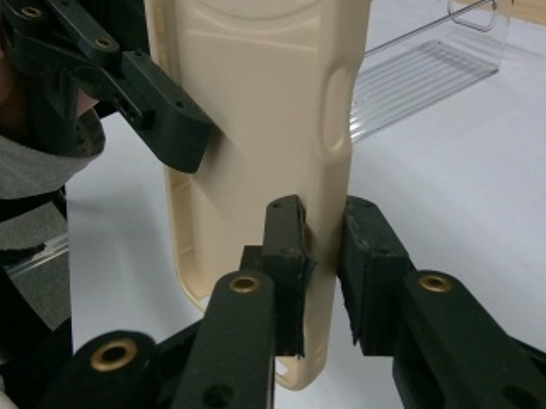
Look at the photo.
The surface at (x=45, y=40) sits 12.1 centimetres from the camera.
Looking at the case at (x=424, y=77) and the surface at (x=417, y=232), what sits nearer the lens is the surface at (x=417, y=232).
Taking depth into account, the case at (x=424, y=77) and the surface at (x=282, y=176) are 31.2 centimetres apart.
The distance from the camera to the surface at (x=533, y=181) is 23.7 centimetres.
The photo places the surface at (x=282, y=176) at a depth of 9.4 centimetres.
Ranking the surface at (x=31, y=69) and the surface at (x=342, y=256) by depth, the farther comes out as the surface at (x=31, y=69).
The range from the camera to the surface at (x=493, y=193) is 23.9 centimetres.
